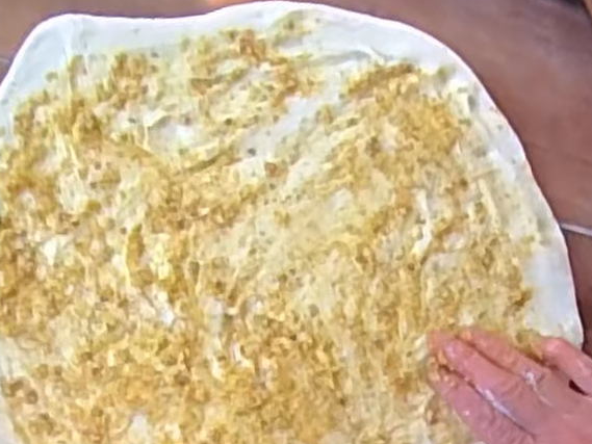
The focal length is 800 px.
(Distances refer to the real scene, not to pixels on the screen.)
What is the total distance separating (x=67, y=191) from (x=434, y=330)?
206mm

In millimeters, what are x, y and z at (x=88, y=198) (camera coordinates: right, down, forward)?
(-107, -11, 413)

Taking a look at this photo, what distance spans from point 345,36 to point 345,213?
0.095 m

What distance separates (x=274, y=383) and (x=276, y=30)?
0.186 metres

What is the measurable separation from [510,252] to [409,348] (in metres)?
0.077

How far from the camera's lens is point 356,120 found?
43.4 centimetres

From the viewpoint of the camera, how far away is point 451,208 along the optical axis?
0.436 m

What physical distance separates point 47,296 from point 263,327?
0.113 m

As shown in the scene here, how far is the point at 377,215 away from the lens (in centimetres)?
43.0

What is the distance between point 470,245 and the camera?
0.435m

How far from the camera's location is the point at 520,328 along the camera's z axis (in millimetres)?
433

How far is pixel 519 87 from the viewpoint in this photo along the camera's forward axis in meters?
0.456

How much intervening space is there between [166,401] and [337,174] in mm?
150

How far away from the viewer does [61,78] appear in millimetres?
420

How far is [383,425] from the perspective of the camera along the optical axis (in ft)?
1.377

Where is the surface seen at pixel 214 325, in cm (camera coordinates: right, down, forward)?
(-4.3, 5.5, 41.3)

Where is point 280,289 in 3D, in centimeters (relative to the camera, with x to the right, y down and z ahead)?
(-0.8, 3.7, 42.0)

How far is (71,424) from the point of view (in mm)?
397
